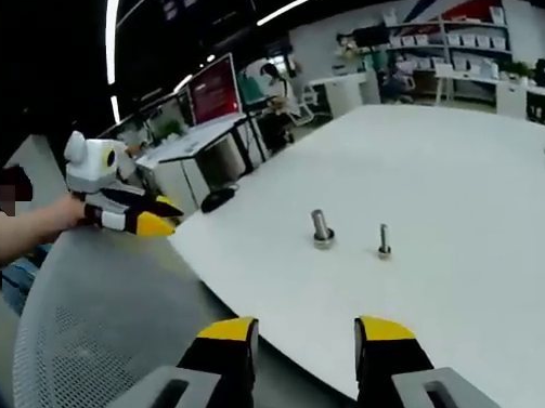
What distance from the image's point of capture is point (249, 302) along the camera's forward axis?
32.9 centimetres

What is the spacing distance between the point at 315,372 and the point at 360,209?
12.17 inches

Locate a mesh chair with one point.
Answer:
(95,327)

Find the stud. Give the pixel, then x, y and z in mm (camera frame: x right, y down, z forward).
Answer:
(322, 229), at (79, 41, 358)

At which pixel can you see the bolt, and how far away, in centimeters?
(385,241), 29.8 centimeters

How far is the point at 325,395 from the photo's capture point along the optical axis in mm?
180

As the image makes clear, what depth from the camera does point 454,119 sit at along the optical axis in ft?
2.159

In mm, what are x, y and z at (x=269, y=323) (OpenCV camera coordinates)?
(-8, 164, 287)

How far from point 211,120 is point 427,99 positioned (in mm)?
4757

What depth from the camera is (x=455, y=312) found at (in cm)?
18.7

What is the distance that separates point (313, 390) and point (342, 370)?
0.041 m

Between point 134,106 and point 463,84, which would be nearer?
point 463,84

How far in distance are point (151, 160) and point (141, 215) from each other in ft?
8.171

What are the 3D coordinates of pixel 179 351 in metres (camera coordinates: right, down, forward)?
(-0.158, 0.231, 0.291)

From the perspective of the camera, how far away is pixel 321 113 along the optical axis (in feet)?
12.534

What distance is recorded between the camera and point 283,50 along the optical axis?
500.4cm

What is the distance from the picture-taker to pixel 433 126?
0.653 m

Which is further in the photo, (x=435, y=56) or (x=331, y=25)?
(x=331, y=25)

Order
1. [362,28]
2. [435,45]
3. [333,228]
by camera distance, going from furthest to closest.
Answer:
[435,45] → [362,28] → [333,228]

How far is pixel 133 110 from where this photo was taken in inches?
177.12
